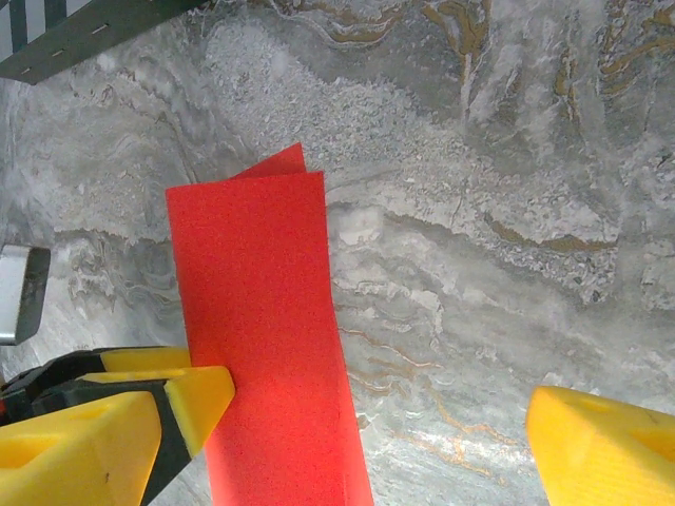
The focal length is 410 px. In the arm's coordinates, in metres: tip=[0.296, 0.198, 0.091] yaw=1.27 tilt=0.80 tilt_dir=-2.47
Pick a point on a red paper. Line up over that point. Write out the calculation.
Red paper: pixel (249, 234)
Going straight down, the gripper lands at: (475, 343)
Error right in the image ≈ -0.113 m
Error up in the image ≈ 0.043 m
Image right, in the arm's axes = (cos(yaw), sin(yaw)) = (cos(1.27), sin(1.27)) = (0.296, 0.955)
Image up, in the arm's axes = (-sin(yaw), cos(yaw)) = (-0.955, 0.296)
Move = error right * image right + error up * image up = -0.113 * (0.296, 0.955) + 0.043 * (-0.955, 0.296) = (-0.075, -0.095) m
Target = tip + move = (0.296, 0.198) + (-0.075, -0.095) = (0.221, 0.103) m
Distance to move = sqrt((-0.075)^2 + (-0.095)^2) = 0.121 m
Lined up already (within 0.02 m)? 0.121 >= 0.02, so no
